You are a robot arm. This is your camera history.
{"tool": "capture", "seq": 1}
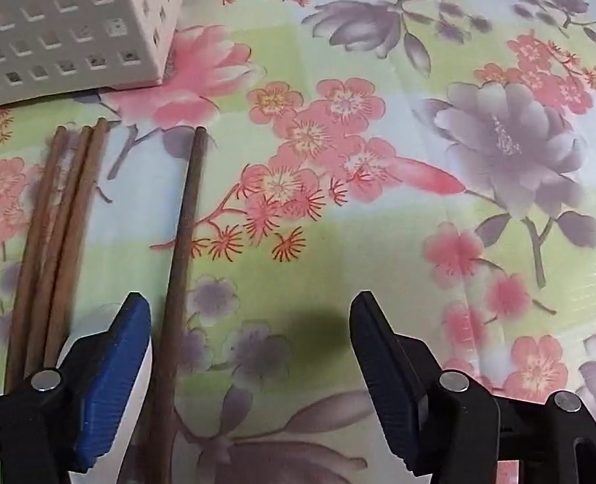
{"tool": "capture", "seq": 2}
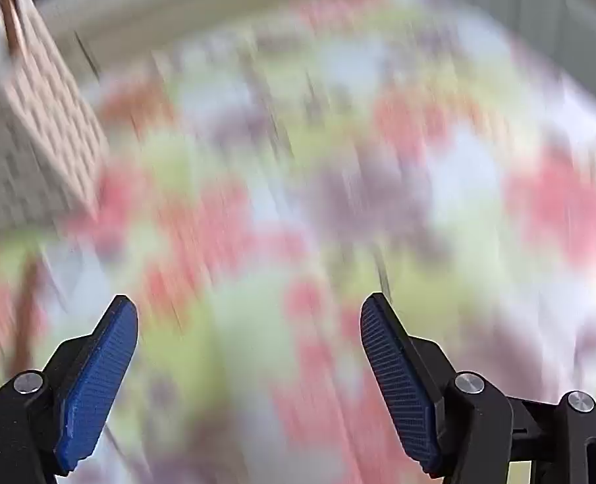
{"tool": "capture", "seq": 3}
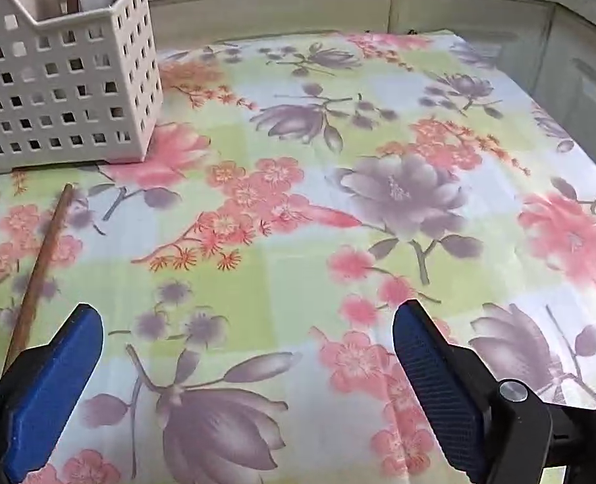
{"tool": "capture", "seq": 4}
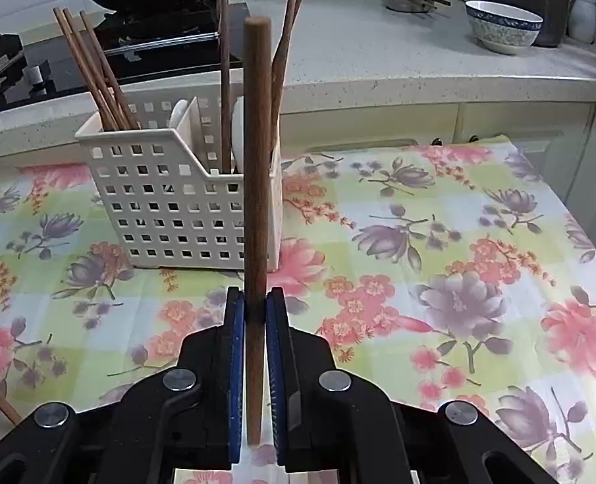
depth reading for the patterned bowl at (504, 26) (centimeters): 48.4
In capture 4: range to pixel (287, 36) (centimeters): 27.0
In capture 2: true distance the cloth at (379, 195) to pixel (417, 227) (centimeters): 2.8
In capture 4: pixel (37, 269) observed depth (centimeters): 36.2
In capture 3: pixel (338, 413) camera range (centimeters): 15.5
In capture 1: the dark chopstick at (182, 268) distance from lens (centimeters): 14.0
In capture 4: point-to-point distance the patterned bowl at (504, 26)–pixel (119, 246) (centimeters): 59.6
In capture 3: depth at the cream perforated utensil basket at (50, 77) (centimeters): 19.0
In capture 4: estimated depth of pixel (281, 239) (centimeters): 39.2
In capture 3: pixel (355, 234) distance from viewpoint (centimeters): 21.7
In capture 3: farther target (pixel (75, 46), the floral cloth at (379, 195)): floral cloth at (379, 195)
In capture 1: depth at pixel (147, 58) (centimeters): 15.7
